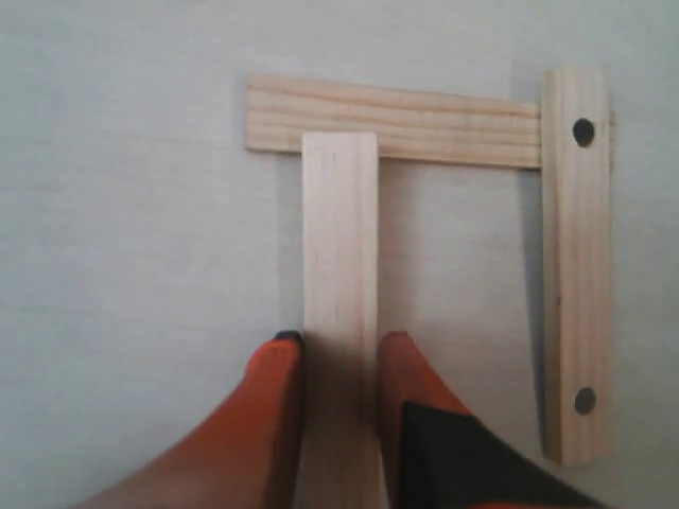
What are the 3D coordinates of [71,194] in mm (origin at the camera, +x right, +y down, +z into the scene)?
(-60, -8, 118)

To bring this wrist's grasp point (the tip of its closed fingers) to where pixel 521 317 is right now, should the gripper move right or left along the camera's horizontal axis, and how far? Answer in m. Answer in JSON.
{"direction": "right", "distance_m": 0.050}

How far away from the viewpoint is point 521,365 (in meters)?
0.146

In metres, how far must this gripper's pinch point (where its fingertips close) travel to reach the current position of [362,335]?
0.011

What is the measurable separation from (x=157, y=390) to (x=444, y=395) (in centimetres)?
6.9

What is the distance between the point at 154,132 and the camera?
125 millimetres

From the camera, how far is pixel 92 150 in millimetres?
120

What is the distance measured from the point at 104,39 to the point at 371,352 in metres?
0.094

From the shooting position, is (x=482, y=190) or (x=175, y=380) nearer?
(x=175, y=380)

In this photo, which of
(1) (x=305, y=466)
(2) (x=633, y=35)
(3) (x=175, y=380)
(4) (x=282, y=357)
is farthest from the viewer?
(2) (x=633, y=35)

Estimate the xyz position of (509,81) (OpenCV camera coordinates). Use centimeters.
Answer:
(5.1, -4.5, 15.7)

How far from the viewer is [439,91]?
149mm

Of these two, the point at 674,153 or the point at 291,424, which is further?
the point at 674,153

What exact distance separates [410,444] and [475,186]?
8.9 cm

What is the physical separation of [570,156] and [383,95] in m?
0.054

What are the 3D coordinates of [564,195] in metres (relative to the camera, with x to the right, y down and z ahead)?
(0.061, -0.009, 0.141)

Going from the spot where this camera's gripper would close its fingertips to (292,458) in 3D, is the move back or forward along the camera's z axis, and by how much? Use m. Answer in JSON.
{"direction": "back", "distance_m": 0.050}

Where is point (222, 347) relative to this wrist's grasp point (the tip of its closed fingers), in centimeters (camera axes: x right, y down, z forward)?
(-3.0, -0.4, 0.7)

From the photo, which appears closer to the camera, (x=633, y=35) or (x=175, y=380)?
(x=175, y=380)

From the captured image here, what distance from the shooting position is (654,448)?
0.164 meters

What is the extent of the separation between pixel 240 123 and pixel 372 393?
76 millimetres

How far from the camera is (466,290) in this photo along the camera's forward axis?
144mm

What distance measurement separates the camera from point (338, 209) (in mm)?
116

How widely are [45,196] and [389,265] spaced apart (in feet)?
0.271

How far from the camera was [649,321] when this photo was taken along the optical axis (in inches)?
6.59

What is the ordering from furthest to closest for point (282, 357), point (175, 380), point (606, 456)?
point (606, 456) > point (175, 380) > point (282, 357)

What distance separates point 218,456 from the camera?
0.222 ft
